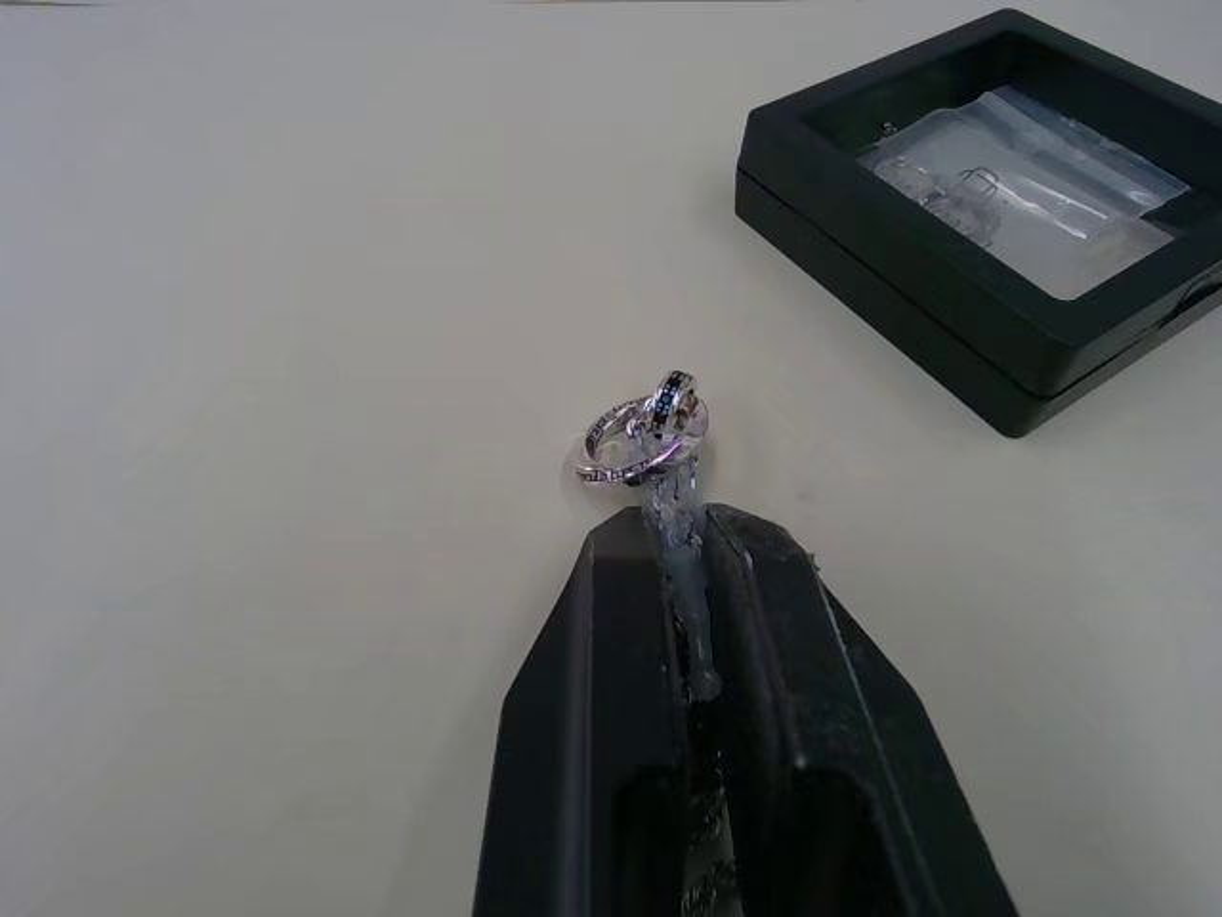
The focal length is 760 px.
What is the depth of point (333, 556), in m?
0.105
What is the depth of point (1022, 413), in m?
0.110
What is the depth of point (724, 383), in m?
0.123
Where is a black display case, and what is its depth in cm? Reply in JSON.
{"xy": [1020, 352], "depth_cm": 10.5}
